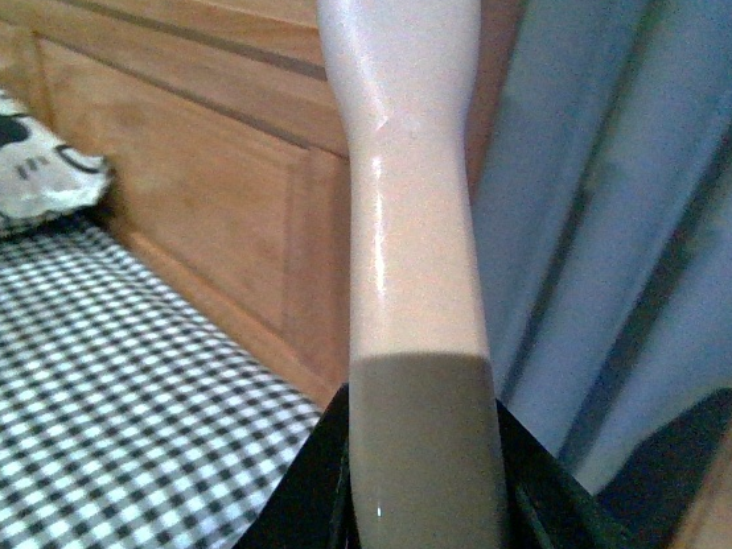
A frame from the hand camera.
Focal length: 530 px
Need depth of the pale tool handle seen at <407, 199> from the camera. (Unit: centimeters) That's 9.5 cm.
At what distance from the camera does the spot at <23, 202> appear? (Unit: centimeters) Depth: 68.4 cm.
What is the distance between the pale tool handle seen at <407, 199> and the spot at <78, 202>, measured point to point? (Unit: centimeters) Looks like 73.5 cm.
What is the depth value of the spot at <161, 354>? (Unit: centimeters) 56.6 cm, roughly.
